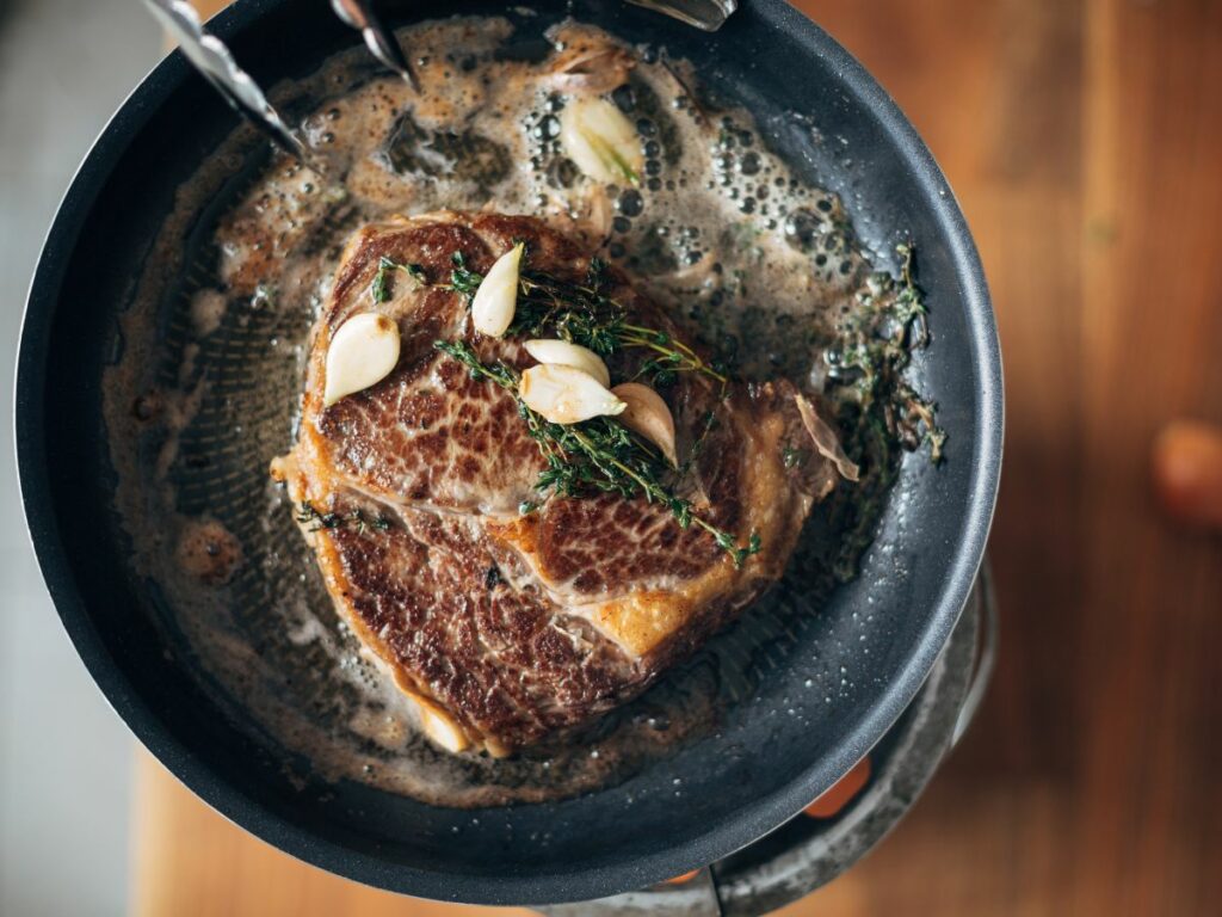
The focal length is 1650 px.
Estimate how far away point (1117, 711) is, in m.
0.56
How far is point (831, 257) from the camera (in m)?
0.52
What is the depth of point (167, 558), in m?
0.51
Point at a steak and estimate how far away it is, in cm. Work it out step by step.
Position in the image: (468, 481)
Opposite edges: (312, 355), (708, 633)
Size in the image = sqrt((708 - 312)^2 + (633 - 355)^2) = 484 px
Physical size: about 14.0 cm
Depth = focal length * physical size / size in the image = 1650 * 14.0 / 484 = 47.7 cm
